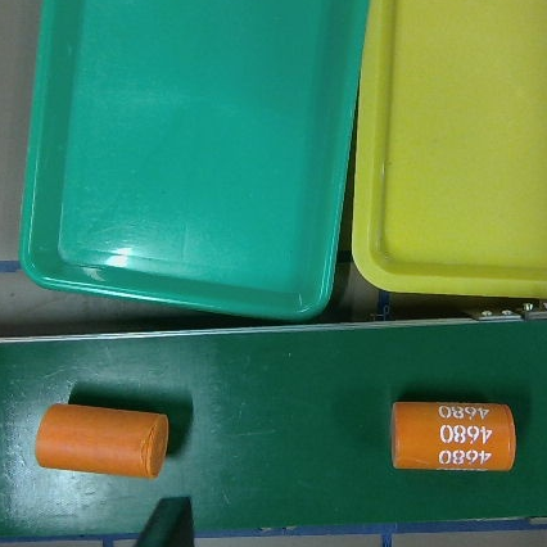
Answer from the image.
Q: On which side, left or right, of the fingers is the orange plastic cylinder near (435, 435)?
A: Right.
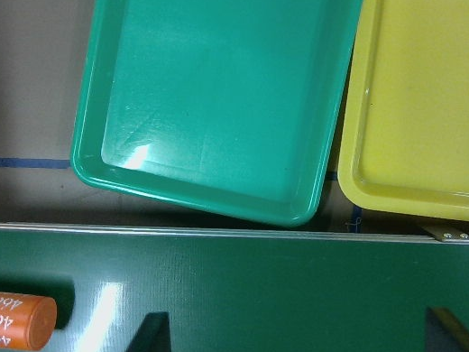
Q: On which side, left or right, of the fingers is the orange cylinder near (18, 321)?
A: Left.
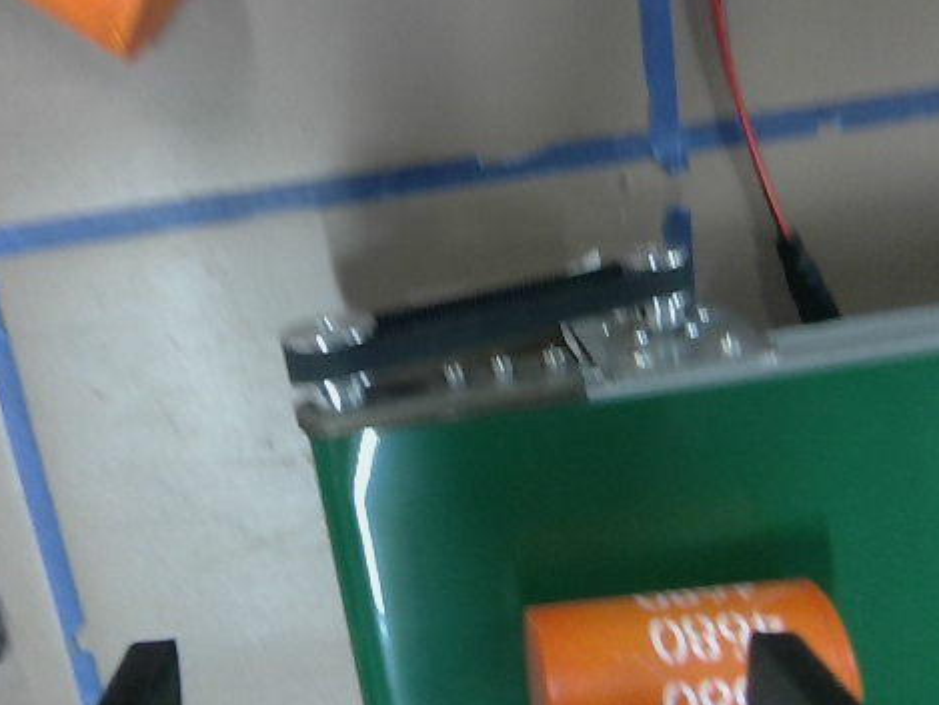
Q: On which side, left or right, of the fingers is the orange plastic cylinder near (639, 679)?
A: Right.
